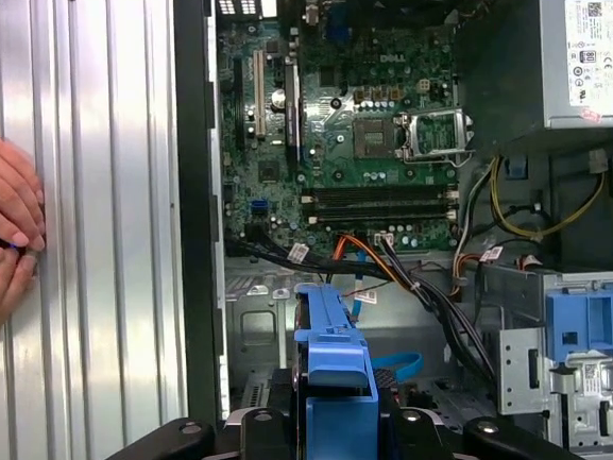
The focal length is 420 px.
Give me the range from the camera to the spot at [224, 94].
Answer: Around 43.0 centimeters.
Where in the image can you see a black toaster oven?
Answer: Black toaster oven not found.
